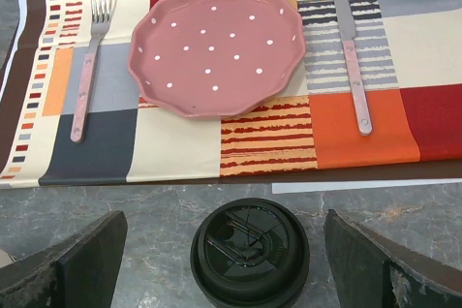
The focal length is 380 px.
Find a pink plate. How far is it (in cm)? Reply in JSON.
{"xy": [217, 47], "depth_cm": 42.6}
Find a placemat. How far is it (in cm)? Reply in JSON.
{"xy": [446, 99], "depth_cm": 36.9}
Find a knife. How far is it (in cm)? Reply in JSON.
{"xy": [342, 4], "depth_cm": 43.8}
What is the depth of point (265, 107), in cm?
39.3
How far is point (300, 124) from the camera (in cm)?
37.9
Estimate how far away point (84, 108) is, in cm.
41.7
